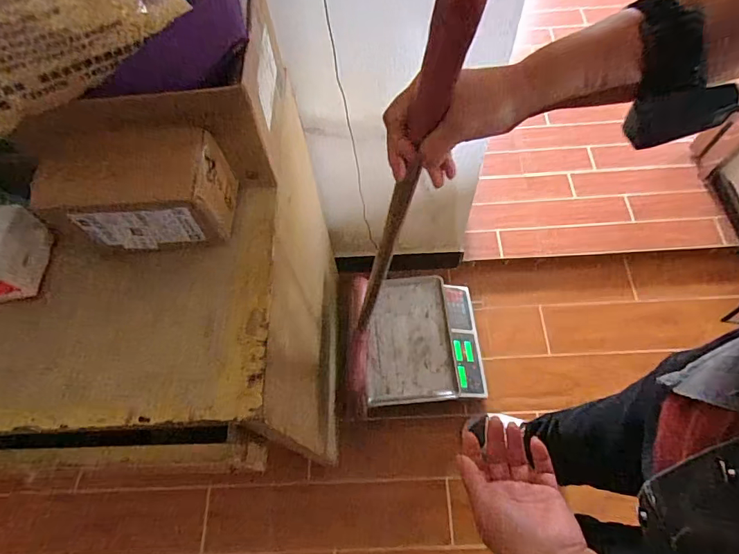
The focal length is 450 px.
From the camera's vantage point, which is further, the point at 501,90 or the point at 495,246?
the point at 495,246

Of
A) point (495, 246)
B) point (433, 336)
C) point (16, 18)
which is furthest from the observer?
point (495, 246)

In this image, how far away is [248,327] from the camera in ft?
1.75

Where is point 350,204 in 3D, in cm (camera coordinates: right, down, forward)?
(-4.3, -16.8, 105.7)

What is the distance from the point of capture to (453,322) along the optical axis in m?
1.26

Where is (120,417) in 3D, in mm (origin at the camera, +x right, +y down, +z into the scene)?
(-271, 153, 495)

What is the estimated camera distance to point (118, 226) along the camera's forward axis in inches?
20.62

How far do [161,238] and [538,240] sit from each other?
1133 millimetres

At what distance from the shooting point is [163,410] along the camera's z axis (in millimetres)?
499

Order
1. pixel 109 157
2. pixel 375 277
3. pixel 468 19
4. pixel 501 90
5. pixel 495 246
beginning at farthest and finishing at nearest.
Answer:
1. pixel 495 246
2. pixel 375 277
3. pixel 109 157
4. pixel 501 90
5. pixel 468 19

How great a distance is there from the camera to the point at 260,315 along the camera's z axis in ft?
1.76

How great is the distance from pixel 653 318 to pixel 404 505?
888 millimetres

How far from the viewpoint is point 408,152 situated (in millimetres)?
380

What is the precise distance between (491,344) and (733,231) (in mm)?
819

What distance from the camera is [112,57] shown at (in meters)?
0.46

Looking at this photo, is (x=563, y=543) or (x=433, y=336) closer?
(x=563, y=543)

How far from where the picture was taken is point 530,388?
48.91 inches

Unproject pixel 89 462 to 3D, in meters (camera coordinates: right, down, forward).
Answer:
(-0.313, 0.208, 0.509)

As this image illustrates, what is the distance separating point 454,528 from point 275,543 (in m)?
0.43

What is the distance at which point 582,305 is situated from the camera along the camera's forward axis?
1348mm

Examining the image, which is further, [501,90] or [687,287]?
[687,287]

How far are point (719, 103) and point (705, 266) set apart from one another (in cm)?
126.4

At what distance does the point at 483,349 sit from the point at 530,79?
1008 millimetres
